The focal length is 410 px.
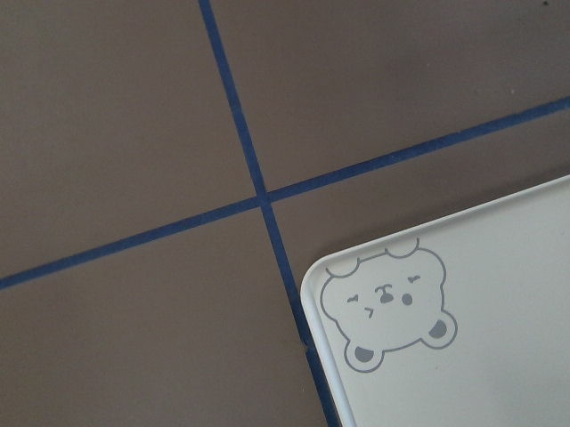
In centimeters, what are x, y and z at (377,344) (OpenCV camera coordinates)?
(8.1, 11.4, 36.6)

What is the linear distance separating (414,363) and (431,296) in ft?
0.200

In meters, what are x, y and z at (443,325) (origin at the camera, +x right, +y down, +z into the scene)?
(0.138, 0.096, 0.364)

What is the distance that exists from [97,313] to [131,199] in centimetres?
10.9

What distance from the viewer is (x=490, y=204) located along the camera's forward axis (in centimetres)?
35.0

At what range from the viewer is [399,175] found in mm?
365

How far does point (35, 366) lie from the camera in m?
0.382

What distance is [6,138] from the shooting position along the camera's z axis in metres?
0.380

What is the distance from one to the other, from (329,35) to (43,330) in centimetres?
37.3

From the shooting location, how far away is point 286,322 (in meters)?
0.371

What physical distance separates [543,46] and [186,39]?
0.314 m

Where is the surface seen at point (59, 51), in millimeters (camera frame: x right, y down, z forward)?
(-206, -151, 376)

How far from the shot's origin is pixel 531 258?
0.360 metres

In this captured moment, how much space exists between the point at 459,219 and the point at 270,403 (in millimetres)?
234

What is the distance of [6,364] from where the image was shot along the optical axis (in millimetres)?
383

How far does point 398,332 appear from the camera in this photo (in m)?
0.365

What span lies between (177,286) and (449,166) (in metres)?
0.264

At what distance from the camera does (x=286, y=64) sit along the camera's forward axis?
368mm
